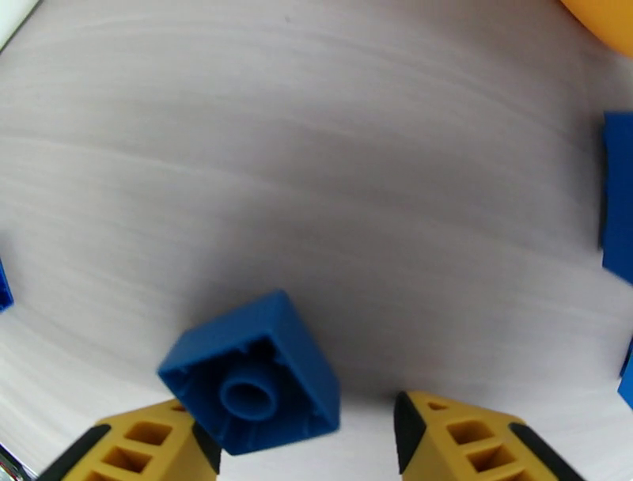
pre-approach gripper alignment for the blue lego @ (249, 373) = left by 2 cm, up by 3 cm
